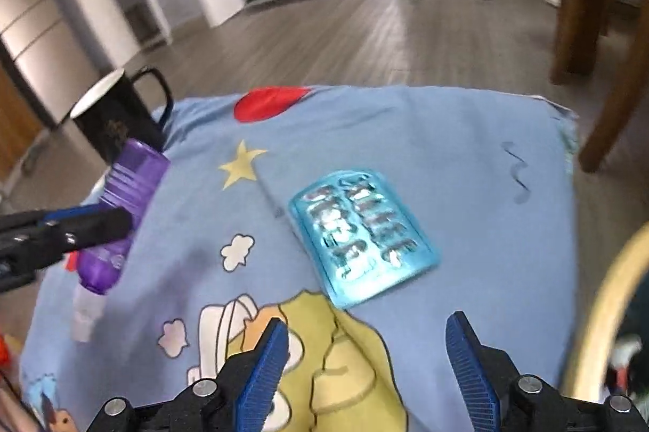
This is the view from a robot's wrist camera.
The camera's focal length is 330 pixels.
- Scanning the image like a line of Arabic text, which would you come to first, the wooden chair at (583, 14) or the teal blister pack at (362, 235)?
= the wooden chair
- As the camera sees it, on which side, right or left, is the teal blister pack at (362, 235) free to be touched without a sideways swipe also catching the wooden chair at (583, 14)?
= left
- Swinging the camera right or left would put the yellow-rimmed teal bin at (607, 315) farther from the centre of view. Which is it?
= left
